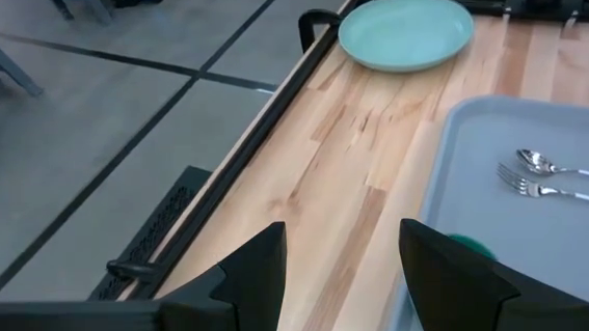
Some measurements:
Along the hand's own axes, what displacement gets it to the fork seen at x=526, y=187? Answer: right by 270 millimeters, down by 106 millimeters, forward by 310 millimeters
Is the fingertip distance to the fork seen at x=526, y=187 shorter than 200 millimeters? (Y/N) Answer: N
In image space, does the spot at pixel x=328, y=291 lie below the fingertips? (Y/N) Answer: Y
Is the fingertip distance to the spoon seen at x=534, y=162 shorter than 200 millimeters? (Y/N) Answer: N
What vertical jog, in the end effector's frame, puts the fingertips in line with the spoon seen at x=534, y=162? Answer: down by 79 millimeters
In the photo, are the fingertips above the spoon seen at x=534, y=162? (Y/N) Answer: N
